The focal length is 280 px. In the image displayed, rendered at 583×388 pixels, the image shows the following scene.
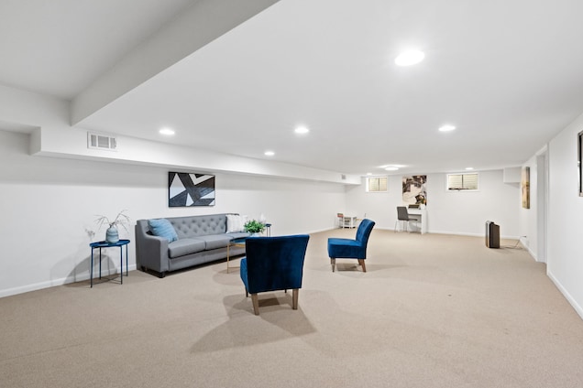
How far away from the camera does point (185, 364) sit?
7.04ft

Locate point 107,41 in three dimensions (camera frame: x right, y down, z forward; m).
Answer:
(-1.39, -1.16, 2.10)

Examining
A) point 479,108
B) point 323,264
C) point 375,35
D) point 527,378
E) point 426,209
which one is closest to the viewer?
point 375,35

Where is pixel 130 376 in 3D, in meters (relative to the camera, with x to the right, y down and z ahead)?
(-1.17, 1.33, 2.01)

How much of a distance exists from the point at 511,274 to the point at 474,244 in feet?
10.2

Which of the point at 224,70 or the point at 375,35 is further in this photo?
the point at 224,70

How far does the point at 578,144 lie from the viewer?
3063 millimetres

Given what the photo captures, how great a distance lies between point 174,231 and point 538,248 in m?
7.16

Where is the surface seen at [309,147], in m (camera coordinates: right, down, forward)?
(0.33, -0.86, 5.15)

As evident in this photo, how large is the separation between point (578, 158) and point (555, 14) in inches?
100

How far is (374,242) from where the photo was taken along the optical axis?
7702 millimetres

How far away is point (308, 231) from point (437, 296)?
6200 mm

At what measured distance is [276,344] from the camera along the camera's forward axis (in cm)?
245

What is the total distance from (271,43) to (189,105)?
4.91 ft

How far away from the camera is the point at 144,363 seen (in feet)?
7.08

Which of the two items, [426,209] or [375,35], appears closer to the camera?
[375,35]

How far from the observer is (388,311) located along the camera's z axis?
10.2 feet

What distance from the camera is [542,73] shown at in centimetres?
205

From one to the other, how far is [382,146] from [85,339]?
15.8 ft

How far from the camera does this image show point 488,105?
9.06 ft

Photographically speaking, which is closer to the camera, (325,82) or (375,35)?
(375,35)

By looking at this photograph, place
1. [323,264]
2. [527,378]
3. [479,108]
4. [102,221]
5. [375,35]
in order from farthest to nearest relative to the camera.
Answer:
[323,264] → [102,221] → [479,108] → [527,378] → [375,35]

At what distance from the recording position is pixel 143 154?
4437 mm
